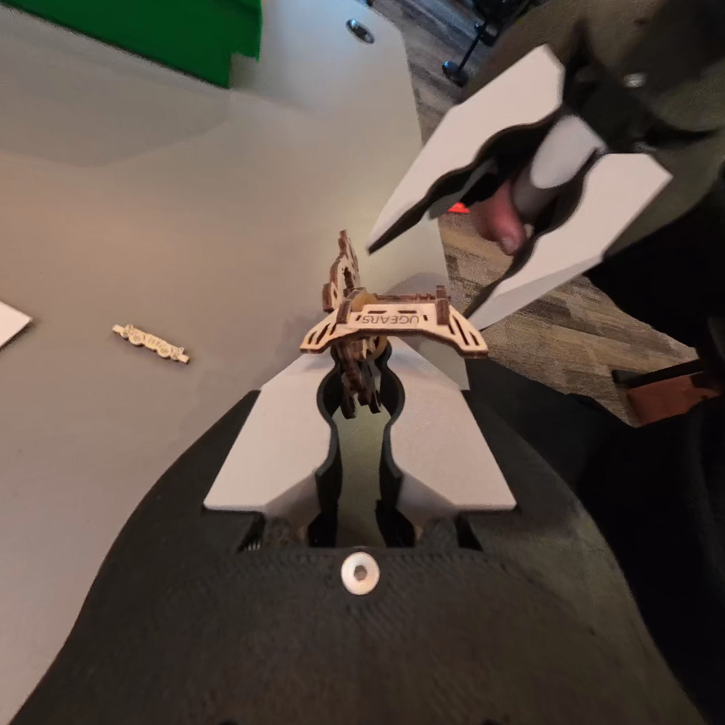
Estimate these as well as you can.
which nearer the small part-built wooden model @ (392, 329) or the green bin @ (157, 35): The small part-built wooden model.
distance camera to the grey table @ (176, 235): 0.164m.
more remote of pixel (448, 299) and pixel (4, 201): Pixel (4, 201).
